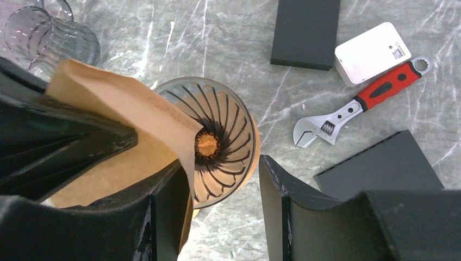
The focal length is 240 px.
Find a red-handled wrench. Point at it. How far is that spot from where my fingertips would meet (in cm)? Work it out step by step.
Where the fingertips would meet: at (225, 159), depth ≈ 14.9 cm
Red-handled wrench: at (322, 126), depth ≈ 37.7 cm
Forward = object depth - fingertip depth = 37.7 - 14.9 = 22.8 cm
Right of the fingertips ≈ 14.7 cm
Down from the fingertips ≈ -2.3 cm
Straight-line distance = √(forward² + right² + down²) = √(22.8² + 14.7² + (-2.3)²) = 27.2 cm
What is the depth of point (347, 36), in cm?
40.1
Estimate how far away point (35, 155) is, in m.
0.12
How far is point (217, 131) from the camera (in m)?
0.26
